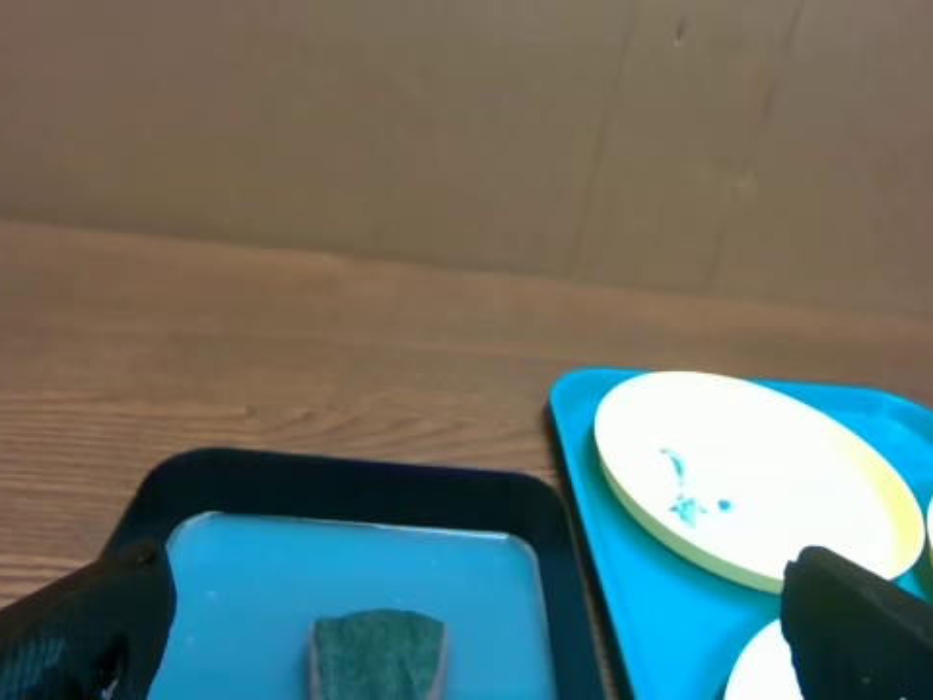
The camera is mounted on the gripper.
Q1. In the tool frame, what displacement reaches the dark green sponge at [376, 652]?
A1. Left 0.038 meters / down 0.128 meters / forward 0.088 meters

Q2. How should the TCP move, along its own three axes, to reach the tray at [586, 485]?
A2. Right 0.061 meters / down 0.157 meters / forward 0.223 meters

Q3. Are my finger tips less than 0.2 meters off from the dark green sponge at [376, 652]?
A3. Yes

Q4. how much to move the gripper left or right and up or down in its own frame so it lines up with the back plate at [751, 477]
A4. Right 0.166 meters / down 0.166 meters

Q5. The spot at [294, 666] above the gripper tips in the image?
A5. No

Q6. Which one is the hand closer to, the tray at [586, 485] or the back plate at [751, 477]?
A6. tray

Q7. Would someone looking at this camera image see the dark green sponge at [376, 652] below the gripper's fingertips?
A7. Yes

